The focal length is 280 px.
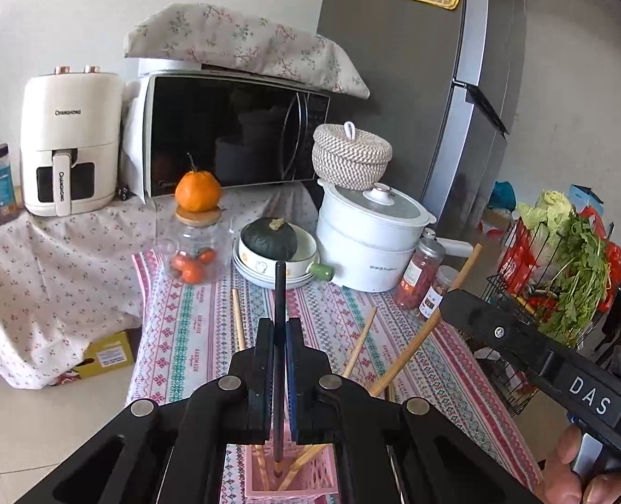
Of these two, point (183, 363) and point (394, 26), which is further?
point (394, 26)

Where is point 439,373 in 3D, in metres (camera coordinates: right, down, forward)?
(0.234, 0.211, 0.433)

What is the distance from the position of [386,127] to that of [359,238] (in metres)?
0.450

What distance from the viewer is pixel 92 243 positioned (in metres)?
0.463

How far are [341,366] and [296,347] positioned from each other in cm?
35.0

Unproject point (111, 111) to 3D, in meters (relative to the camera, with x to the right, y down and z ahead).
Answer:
(-0.386, -0.286, 0.407)

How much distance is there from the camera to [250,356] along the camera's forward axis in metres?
0.091

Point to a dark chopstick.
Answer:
(279, 307)

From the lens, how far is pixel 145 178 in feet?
1.527

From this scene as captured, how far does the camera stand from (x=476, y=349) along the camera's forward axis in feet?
2.029

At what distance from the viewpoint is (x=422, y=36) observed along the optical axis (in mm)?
583

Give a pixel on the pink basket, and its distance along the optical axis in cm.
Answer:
(295,486), 22.0 cm

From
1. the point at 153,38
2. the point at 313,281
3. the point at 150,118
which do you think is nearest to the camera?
the point at 153,38

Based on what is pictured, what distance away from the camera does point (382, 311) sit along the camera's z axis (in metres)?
0.549

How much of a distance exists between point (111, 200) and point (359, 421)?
650 mm

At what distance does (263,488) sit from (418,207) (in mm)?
576

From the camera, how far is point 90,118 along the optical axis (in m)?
0.362

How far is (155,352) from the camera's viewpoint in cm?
34.1

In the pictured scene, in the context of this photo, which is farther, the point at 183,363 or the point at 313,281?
the point at 313,281
